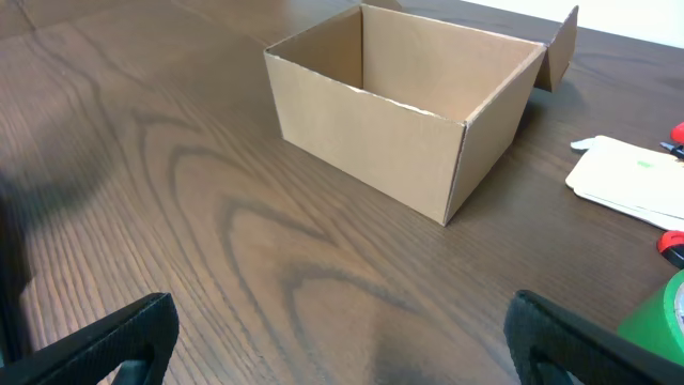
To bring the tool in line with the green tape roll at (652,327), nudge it right.
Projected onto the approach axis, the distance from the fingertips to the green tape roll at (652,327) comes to 64 mm.
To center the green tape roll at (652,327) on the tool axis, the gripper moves 164 mm to the right and 69 mm down.
